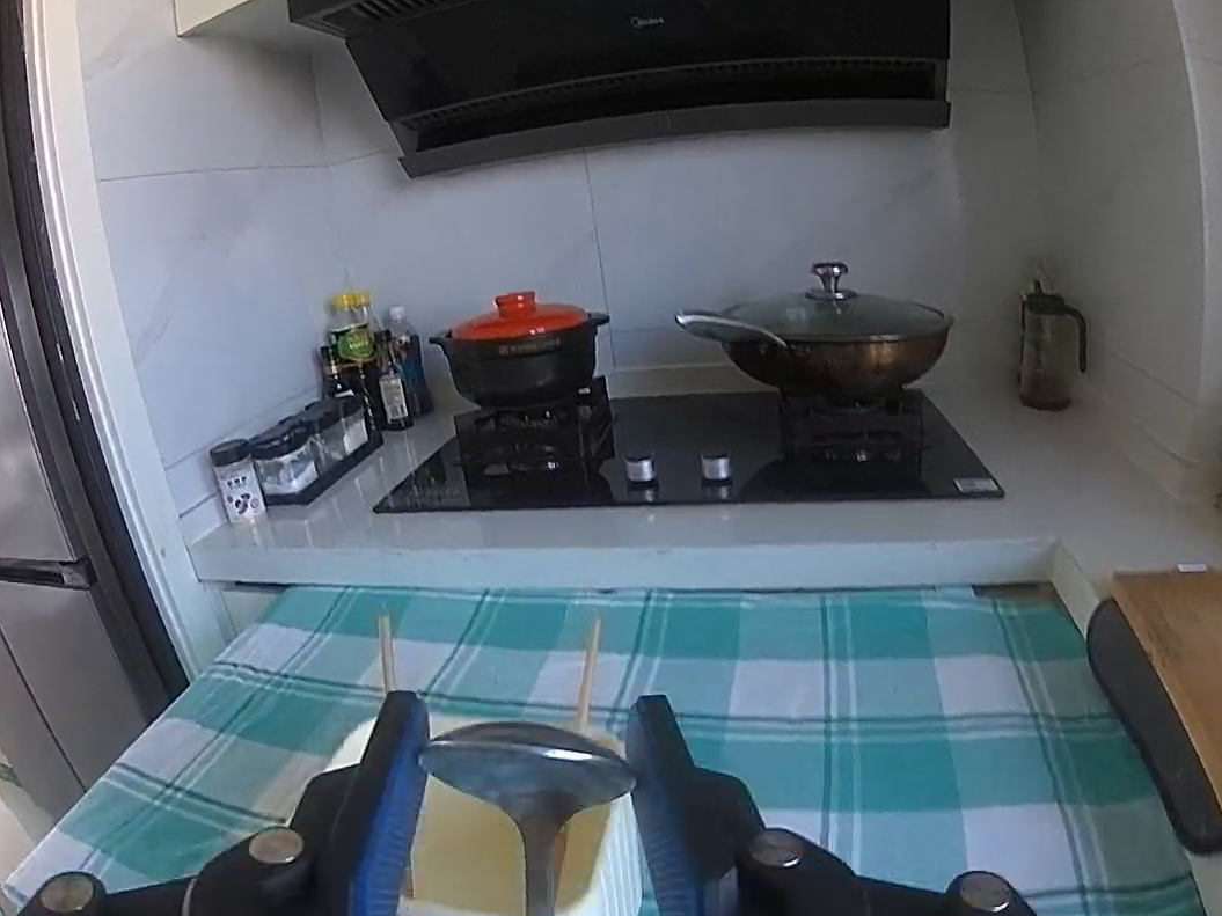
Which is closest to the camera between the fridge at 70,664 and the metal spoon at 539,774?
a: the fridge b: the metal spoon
b
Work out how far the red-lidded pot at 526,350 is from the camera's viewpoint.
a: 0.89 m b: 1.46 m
a
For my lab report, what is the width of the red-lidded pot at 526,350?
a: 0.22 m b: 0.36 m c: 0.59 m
a
